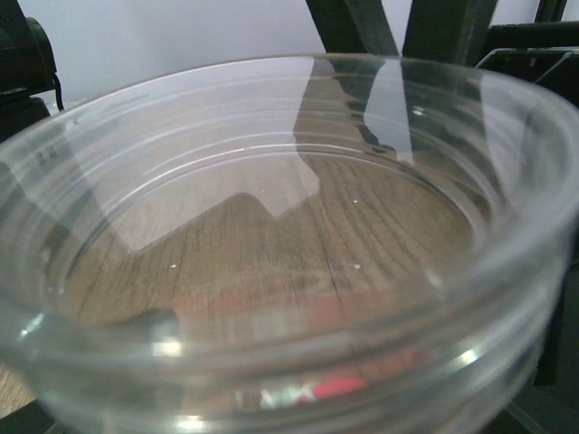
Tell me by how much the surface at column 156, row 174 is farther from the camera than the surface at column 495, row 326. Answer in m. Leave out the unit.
0.161
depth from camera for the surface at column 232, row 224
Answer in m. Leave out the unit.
0.242
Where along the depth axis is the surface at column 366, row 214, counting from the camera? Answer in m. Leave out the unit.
0.239
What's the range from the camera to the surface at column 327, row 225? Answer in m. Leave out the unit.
0.232
